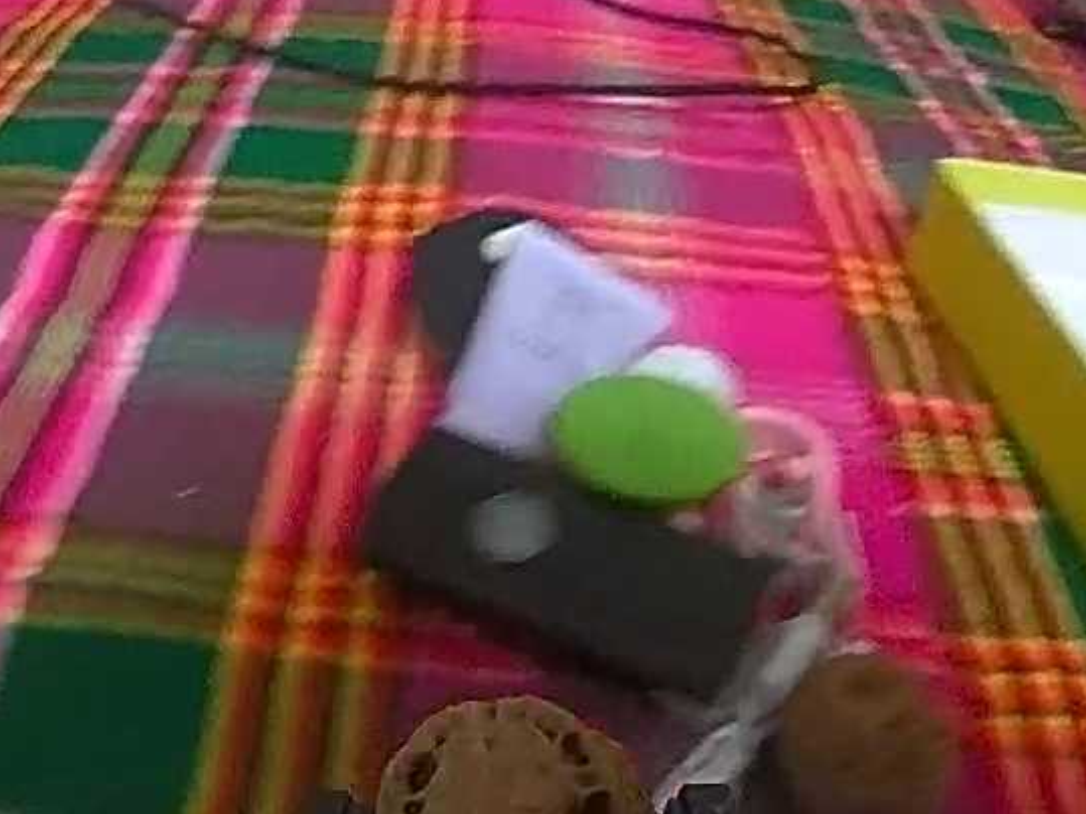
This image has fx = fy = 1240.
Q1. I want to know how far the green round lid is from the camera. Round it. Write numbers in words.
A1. Eight inches

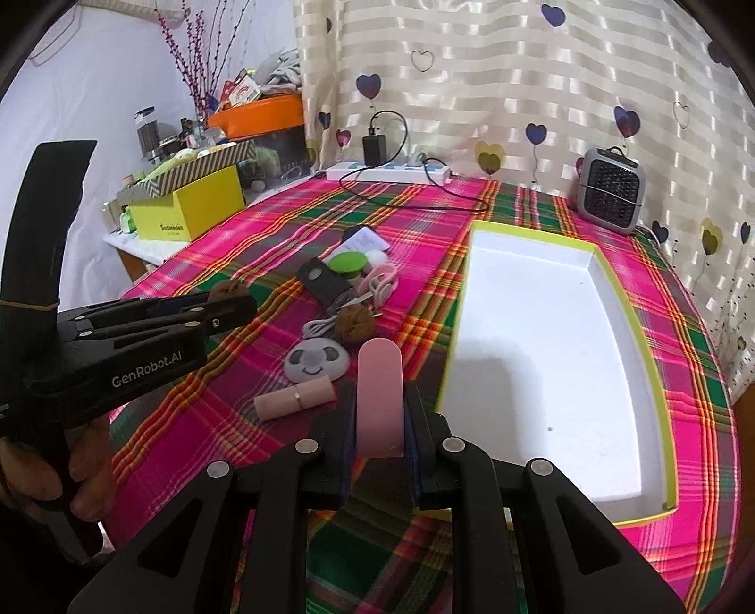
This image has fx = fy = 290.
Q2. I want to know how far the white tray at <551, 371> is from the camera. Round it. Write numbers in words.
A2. Seven inches

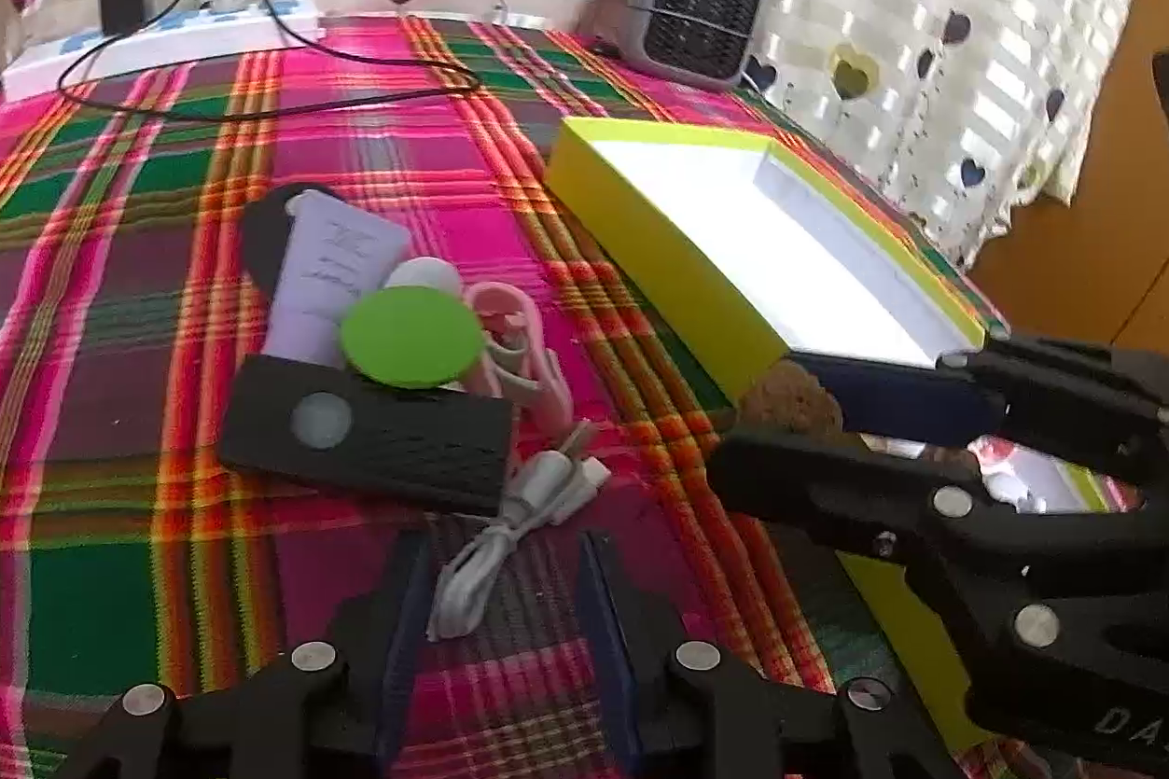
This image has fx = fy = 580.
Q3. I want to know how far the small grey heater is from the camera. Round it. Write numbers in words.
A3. Fifteen inches

